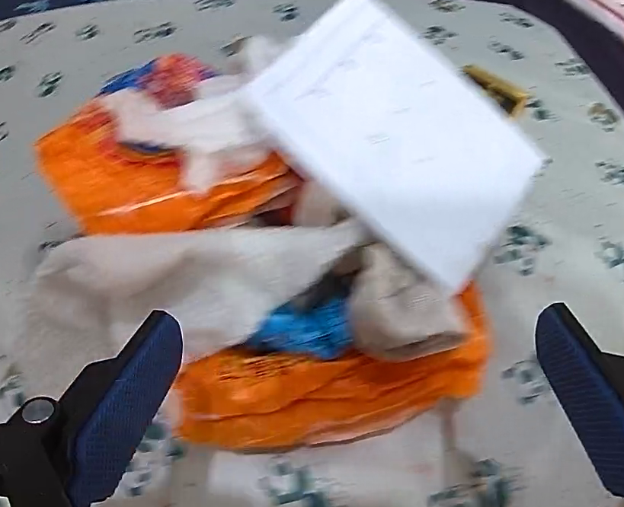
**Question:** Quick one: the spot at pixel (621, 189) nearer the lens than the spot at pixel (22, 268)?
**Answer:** No

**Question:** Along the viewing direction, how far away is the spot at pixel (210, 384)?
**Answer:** 173 mm

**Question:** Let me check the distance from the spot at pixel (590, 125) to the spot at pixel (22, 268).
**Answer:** 405 mm

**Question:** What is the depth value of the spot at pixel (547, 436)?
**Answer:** 186 mm

